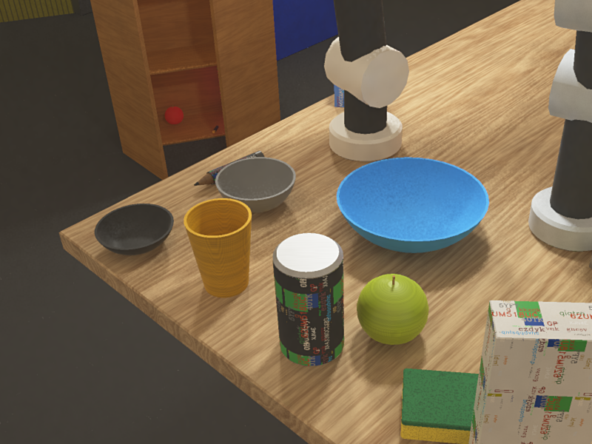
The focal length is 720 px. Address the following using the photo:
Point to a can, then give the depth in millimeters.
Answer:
(309, 298), 662 millimeters

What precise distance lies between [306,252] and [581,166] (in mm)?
344

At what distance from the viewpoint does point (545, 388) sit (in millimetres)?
523

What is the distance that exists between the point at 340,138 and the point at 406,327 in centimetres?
39.5

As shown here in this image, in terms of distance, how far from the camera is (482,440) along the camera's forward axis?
0.563m

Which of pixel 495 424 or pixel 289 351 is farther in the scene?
pixel 289 351

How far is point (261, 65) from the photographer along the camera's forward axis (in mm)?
2537

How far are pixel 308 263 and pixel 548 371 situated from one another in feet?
0.761

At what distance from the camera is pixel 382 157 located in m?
1.028

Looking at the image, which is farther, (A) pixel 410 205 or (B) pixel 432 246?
(A) pixel 410 205

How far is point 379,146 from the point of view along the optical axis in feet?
3.334

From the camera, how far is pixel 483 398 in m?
0.550

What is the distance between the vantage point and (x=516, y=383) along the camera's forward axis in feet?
1.714

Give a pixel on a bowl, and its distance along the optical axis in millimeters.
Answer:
(134, 229), 918 millimeters

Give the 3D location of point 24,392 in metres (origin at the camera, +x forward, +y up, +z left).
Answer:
(1.738, -0.410, 0.651)

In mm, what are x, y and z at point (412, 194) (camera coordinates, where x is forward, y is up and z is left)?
(937, 36, -151)

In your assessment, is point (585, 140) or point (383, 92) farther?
point (383, 92)

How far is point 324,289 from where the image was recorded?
66.0 cm

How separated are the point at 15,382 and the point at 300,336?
130.6 centimetres

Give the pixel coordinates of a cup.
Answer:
(223, 251)
